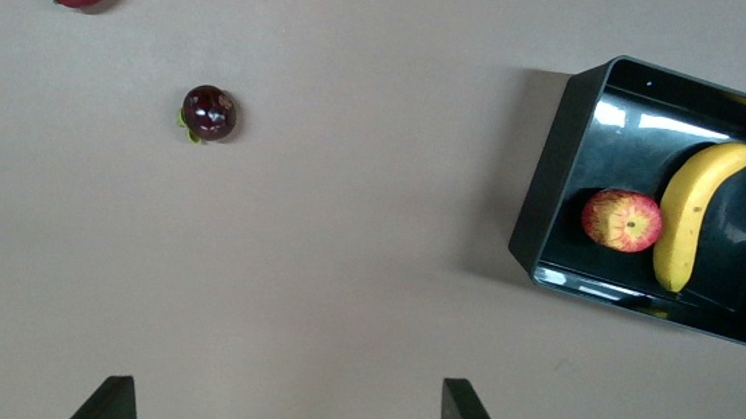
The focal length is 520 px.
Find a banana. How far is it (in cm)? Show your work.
Position in the image: (693, 211)
Edge pixels: (656, 276), (723, 143)
Size in pixels = √((723 - 656)² + (276 - 143)²) = 149 px
Actual size ≈ 16.8 cm
Depth = focal length · actual size / size in pixels = 520 · 16.8 / 149 = 58.6 cm
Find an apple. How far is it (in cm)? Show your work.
Position in the image: (620, 219)
Edge pixels: (612, 249), (631, 190)
Size in pixels = √((631 - 612)² + (249 - 190)²) = 62 px
Actual size ≈ 6.7 cm
Depth = focal length · actual size / size in pixels = 520 · 6.7 / 62 = 56.2 cm
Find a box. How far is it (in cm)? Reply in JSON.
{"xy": [558, 177], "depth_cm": 55.0}
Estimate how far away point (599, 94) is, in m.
0.515
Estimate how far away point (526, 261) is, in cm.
56.8
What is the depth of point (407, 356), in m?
0.663
